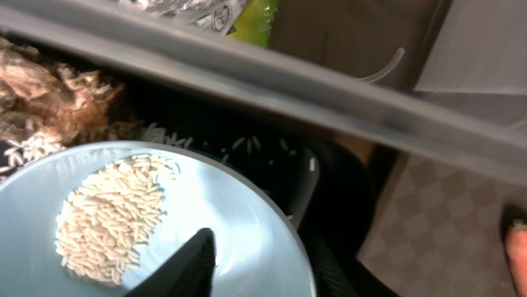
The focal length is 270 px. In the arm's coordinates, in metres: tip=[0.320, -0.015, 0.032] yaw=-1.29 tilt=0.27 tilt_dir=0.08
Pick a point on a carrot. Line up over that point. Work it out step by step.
Carrot: at (515, 229)
Going straight down, the gripper lands at: (259, 202)
Error right in the image ~ 0.128 m
Error up in the image ~ -0.013 m
Image right, in the arm's axes = (cos(yaw), sin(yaw)) = (cos(-1.29), sin(-1.29)) = (0.277, -0.961)
Image up, in the arm's axes = (-sin(yaw), cos(yaw)) = (0.961, 0.277)
Move = error right * image right + error up * image up = 0.128 * (0.277, -0.961) + (-0.013) * (0.961, 0.277) = (0.023, -0.127) m
New position = tip + move = (0.320, -0.015) + (0.023, -0.127) = (0.343, -0.142) m
Distance to move = sqrt(0.023**2 + (-0.127)**2) = 0.129 m
Already lined up (within 0.02 m)? 0.129 >= 0.02, so no
